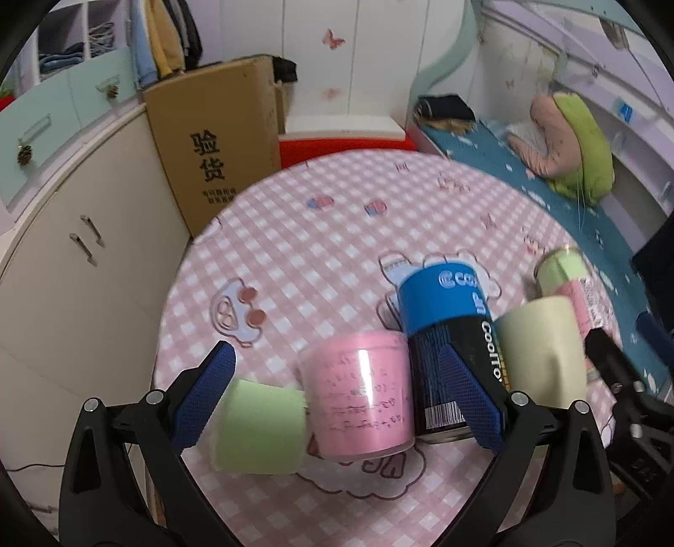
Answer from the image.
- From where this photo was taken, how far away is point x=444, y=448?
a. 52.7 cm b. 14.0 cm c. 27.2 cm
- b
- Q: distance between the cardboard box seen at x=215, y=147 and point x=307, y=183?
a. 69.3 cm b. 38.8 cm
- a
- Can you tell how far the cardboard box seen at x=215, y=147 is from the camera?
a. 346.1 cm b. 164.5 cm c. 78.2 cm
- c
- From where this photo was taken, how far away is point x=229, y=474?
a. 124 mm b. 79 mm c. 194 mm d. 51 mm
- a
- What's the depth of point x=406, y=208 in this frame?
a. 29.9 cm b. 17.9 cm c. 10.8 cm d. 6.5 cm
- a
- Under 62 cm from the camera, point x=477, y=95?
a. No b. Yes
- a
